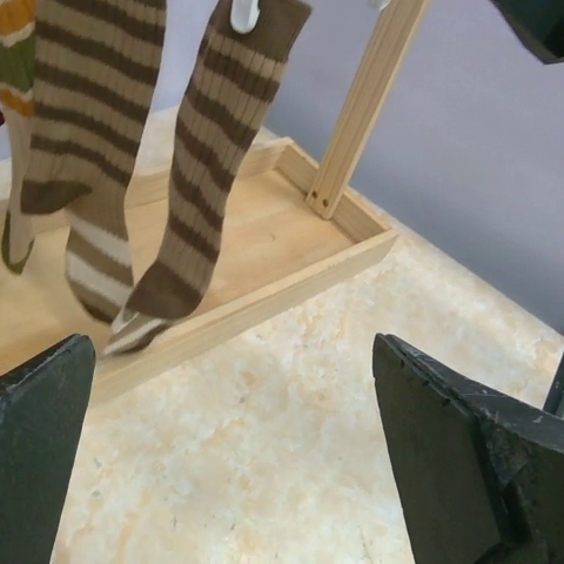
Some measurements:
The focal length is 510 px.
Suppose a detector swapped the horizontal pixel positions of the cream-and-brown banded sock at pixel <239, 71> and the clipped striped sock at pixel <9, 69>, with x growing rightward. Would the x-value it gives the cream-and-brown banded sock at pixel <239, 71> be too large or too small?
a) too large
b) too small
Answer: b)
With x increasing toward the image's left edge, which of the white clip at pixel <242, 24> or the clipped striped sock at pixel <9, 69> has the smaller x?
a) the white clip
b) the clipped striped sock
Answer: a)
